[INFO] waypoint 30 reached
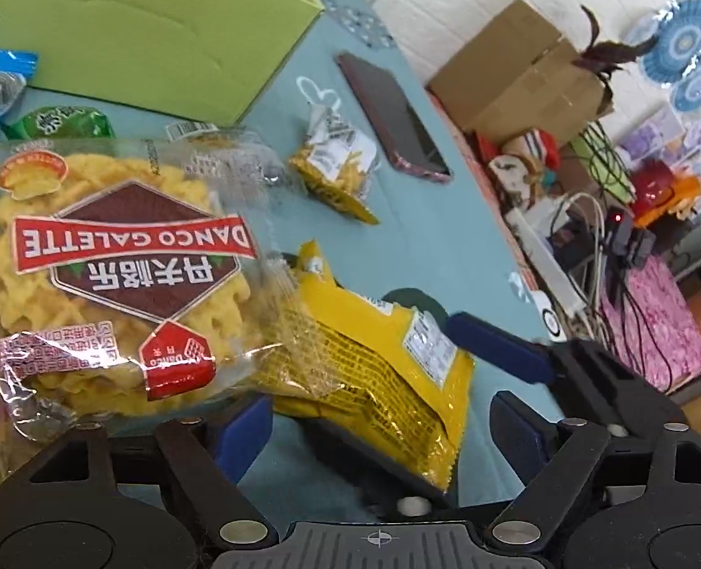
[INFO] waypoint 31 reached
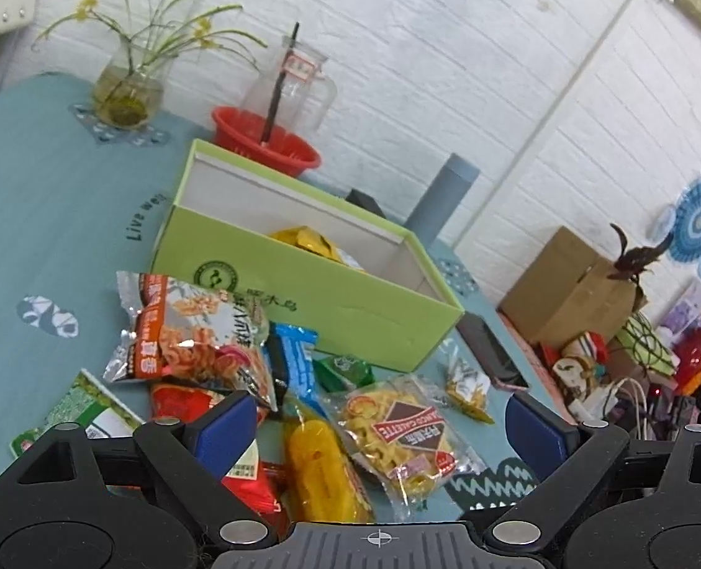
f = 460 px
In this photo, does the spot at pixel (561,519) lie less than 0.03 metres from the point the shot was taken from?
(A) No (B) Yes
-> A
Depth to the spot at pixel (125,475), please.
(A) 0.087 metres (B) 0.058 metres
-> A
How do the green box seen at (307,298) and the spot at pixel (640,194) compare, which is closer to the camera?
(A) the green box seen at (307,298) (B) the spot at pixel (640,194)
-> A
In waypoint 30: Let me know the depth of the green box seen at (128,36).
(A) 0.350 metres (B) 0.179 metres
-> B
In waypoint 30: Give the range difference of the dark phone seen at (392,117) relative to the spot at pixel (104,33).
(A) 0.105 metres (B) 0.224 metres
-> B
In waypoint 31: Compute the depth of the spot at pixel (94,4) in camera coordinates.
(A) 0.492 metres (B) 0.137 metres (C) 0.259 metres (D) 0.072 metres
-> A
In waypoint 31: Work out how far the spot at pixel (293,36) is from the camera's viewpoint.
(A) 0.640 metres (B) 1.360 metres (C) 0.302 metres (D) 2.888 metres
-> A
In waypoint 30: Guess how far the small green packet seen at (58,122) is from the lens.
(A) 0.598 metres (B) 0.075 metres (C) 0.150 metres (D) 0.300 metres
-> C
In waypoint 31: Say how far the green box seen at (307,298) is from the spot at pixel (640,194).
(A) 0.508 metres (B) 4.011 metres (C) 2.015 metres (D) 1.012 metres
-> D
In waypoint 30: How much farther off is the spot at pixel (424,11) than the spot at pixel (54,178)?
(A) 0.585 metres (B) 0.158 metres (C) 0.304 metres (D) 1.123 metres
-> A
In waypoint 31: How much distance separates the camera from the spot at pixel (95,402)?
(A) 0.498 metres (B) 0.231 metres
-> B
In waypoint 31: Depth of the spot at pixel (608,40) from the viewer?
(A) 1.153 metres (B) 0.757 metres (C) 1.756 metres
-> B
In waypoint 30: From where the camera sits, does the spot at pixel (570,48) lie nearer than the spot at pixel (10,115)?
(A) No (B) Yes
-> A
